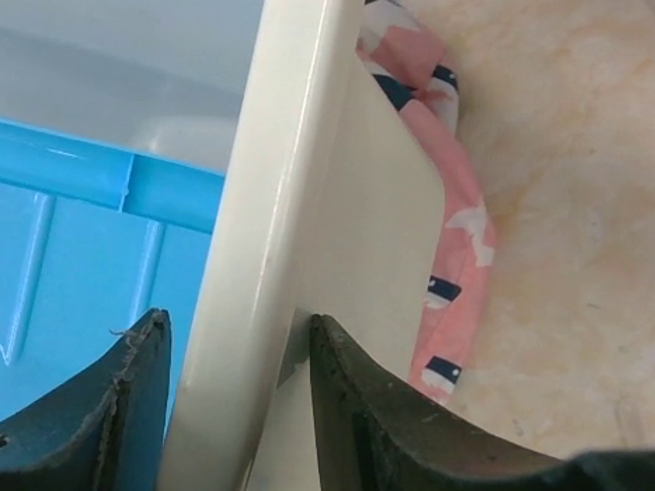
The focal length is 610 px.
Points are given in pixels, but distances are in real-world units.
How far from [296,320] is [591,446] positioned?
0.313m

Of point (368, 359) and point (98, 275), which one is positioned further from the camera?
point (98, 275)

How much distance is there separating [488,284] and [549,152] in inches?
4.16

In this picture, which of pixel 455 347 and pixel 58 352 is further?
pixel 455 347

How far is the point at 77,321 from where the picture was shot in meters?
0.200

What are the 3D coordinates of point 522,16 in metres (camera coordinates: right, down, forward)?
(0.155, -0.186, 0.516)

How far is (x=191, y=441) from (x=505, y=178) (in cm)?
40.8

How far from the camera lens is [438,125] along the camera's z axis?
0.462 meters

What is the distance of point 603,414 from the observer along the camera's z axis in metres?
0.385

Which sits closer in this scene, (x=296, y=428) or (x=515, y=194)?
(x=296, y=428)

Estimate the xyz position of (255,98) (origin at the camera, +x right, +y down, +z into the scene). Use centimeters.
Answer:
(-1.3, -2.6, 10.8)

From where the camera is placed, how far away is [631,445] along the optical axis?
0.372 metres

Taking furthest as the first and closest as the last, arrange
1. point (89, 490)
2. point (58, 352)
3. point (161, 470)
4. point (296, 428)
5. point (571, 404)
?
1. point (571, 404)
2. point (58, 352)
3. point (296, 428)
4. point (161, 470)
5. point (89, 490)

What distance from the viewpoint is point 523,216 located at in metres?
0.453

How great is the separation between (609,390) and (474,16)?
32.4cm

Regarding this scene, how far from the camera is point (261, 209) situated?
0.106 metres

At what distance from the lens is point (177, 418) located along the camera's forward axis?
0.101 meters

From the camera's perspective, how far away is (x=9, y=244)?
195 mm

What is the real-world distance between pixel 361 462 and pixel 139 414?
33mm

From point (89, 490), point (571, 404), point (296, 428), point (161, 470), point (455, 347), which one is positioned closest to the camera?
point (89, 490)

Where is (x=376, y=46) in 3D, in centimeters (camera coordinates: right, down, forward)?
(3.8, -16.3, 50.8)

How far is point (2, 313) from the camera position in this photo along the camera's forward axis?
0.193 meters

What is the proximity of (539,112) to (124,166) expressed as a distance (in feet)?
1.186
